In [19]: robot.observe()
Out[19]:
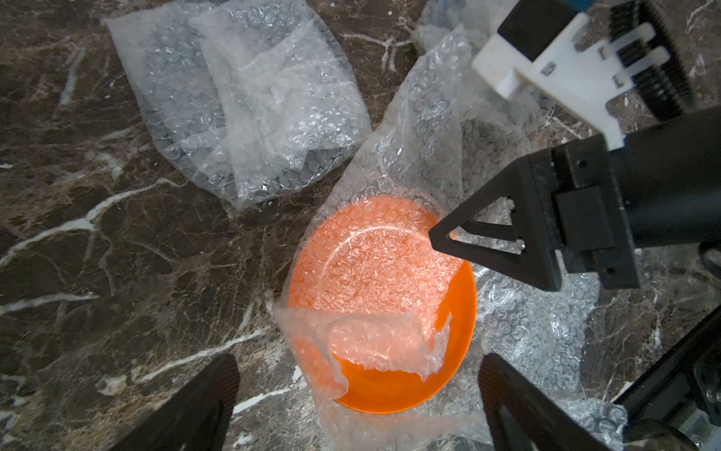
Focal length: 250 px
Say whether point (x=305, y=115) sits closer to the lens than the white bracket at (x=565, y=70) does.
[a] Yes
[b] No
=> b
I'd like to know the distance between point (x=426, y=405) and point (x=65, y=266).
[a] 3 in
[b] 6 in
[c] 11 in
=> c
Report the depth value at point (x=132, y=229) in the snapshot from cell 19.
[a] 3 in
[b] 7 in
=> b
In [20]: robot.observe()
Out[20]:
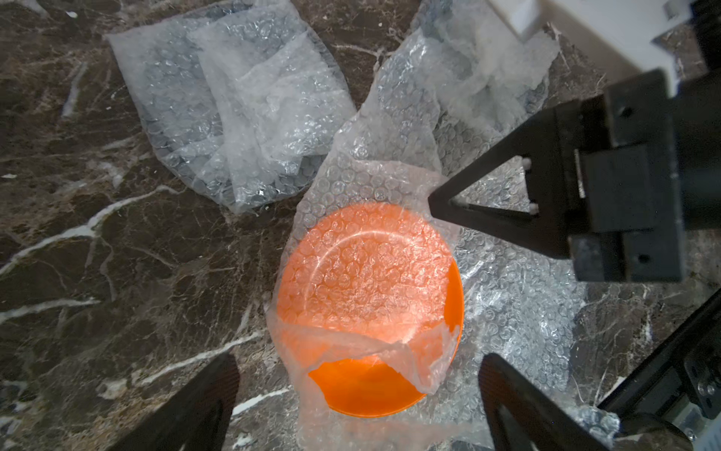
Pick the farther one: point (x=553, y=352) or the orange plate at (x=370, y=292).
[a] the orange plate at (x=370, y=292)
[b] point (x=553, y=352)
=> b
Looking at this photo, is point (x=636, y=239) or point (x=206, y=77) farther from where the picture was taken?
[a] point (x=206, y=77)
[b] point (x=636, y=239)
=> a
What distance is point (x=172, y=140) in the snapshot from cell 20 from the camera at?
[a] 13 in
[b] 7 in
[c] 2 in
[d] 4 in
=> b
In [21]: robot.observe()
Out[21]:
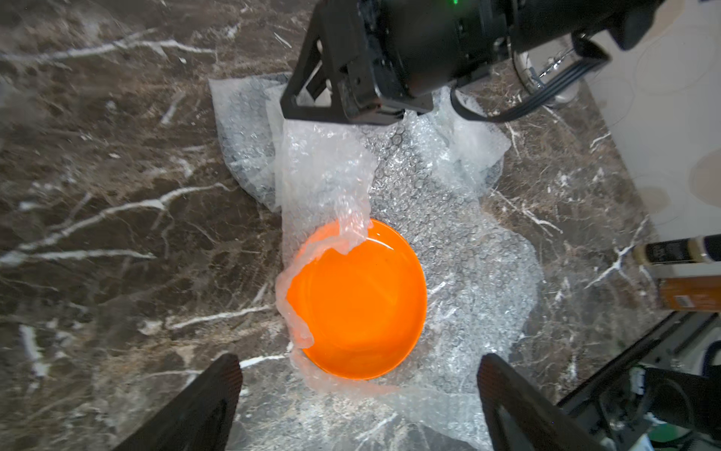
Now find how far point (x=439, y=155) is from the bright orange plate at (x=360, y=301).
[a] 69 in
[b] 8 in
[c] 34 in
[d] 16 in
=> b
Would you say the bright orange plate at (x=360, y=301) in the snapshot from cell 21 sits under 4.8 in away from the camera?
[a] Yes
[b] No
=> b
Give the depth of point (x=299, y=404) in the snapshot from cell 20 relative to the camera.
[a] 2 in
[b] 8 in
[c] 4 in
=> b
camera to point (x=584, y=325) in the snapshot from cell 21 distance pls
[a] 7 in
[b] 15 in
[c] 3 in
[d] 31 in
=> b
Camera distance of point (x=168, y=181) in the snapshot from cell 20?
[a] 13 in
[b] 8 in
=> b
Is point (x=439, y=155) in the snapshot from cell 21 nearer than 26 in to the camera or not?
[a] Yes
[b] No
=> a
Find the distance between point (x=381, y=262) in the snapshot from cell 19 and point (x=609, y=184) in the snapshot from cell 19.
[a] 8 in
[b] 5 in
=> b
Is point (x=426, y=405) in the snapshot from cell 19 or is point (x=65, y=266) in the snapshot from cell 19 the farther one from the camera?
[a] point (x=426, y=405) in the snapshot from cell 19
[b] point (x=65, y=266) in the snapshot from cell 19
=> a
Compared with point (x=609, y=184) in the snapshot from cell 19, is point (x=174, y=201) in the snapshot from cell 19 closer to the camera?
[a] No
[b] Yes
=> a
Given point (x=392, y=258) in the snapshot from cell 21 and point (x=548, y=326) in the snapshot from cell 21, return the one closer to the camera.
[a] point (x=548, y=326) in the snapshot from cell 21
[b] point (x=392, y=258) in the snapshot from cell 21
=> b
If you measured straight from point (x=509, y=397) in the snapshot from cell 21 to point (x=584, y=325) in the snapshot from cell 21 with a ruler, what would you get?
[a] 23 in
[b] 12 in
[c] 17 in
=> c
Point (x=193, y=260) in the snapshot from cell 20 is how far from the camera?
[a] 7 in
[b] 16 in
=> a
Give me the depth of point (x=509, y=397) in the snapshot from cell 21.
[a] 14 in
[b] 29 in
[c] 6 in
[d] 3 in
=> d
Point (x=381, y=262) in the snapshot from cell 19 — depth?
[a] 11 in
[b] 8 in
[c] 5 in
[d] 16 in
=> b
